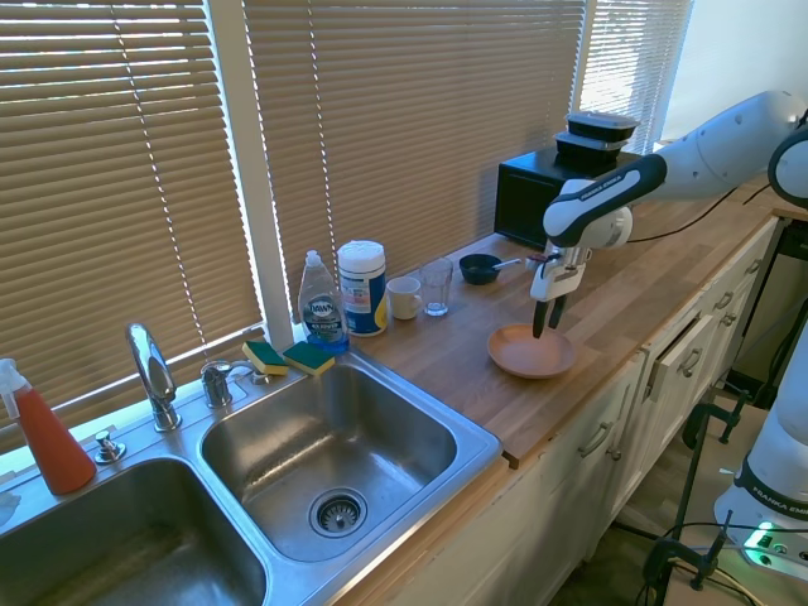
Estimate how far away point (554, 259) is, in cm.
106.6
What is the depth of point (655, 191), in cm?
80.6
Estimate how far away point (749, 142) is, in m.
0.70
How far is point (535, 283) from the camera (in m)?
1.06
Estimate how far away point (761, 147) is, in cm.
69.3
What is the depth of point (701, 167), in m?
0.76
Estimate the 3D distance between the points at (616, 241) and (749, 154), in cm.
29.6
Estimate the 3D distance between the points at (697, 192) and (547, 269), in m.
0.32
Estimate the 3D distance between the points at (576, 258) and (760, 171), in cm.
38.7
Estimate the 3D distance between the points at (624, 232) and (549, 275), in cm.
16.1
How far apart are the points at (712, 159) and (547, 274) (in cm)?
37.2
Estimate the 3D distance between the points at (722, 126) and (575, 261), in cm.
39.7
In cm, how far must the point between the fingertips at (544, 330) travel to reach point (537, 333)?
4.9
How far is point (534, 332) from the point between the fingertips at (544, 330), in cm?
4.9
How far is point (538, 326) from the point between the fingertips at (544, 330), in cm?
5.6
